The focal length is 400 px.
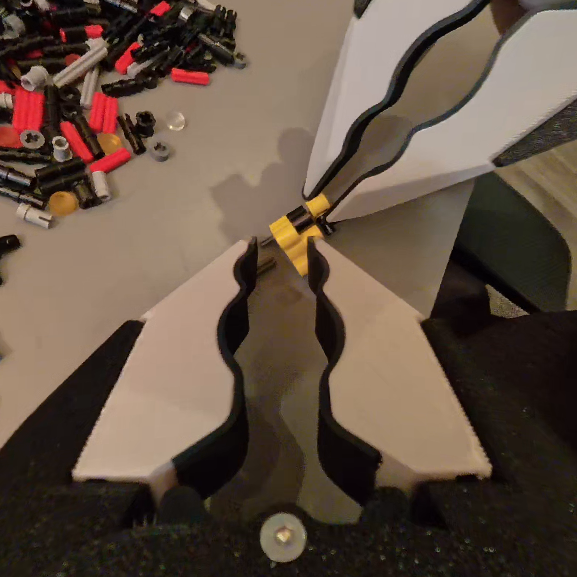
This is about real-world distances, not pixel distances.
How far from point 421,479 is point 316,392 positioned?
0.324 feet

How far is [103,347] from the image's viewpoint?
0.09 metres

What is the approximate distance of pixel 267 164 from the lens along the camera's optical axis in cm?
18.1

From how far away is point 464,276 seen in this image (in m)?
0.33

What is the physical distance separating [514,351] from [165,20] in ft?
0.76

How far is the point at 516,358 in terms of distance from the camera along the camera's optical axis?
0.694 feet

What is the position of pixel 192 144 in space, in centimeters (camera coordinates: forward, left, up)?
(16.8, 4.1, 6.1)

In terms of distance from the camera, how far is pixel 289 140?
0.622 ft

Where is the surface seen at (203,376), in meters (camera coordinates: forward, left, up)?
(0.080, 0.017, -0.017)

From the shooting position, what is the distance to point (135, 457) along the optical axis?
0.07 m

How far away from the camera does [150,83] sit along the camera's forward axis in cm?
16.4

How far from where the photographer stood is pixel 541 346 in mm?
212

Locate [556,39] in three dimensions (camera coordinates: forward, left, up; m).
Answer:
(0.105, -0.070, 0.066)

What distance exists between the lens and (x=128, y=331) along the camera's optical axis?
91 millimetres
